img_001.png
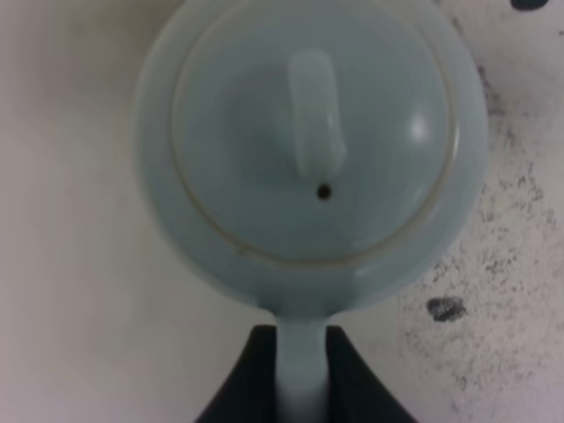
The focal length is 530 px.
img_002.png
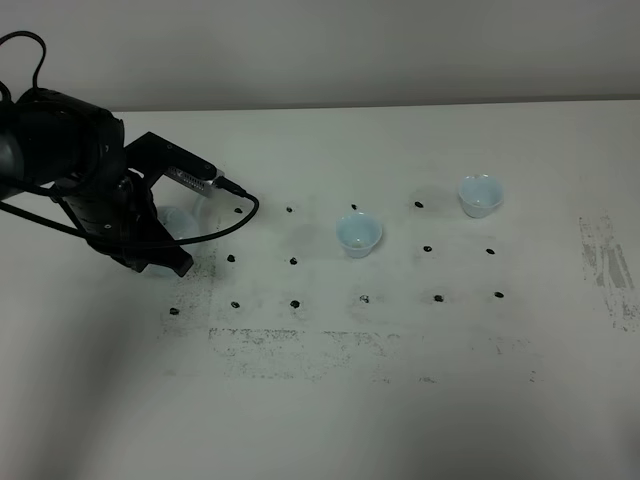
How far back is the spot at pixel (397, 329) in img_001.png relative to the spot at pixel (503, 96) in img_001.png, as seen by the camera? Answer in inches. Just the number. 1.0
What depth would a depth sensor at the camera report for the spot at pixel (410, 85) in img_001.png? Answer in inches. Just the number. 6.1
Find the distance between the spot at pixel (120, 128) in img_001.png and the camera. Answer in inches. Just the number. 6.8
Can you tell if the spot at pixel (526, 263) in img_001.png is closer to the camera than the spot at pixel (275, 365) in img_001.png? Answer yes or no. No.
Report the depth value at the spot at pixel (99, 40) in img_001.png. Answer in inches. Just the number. 6.5
